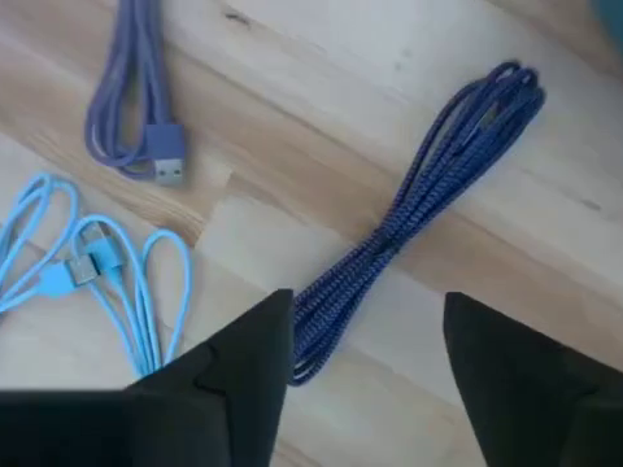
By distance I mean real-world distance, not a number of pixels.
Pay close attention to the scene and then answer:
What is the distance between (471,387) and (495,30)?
0.420ft

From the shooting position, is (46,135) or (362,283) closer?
(362,283)

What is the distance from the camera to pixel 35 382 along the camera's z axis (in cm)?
24.0

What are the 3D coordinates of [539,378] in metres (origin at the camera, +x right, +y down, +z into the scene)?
(0.036, 0.023, 0.065)

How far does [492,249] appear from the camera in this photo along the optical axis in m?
0.164

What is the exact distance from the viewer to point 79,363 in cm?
22.9

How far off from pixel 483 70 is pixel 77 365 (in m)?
0.241

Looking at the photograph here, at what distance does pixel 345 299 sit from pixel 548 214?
83 mm

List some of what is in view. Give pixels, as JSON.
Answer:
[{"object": "purple cable", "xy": [136, 90]}, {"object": "blue cable", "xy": [419, 213]}]

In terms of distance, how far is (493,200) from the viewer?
6.35 inches

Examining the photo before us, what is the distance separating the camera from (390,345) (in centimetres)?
18.2

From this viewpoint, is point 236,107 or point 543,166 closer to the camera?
point 543,166

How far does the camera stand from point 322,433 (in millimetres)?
198

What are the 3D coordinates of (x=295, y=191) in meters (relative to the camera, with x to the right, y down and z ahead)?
(-0.007, -0.018, 0.182)

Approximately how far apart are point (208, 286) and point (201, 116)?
0.077 meters

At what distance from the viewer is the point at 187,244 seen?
0.658 ft

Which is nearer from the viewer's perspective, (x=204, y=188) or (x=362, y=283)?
(x=362, y=283)

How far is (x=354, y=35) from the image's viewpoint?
165 mm
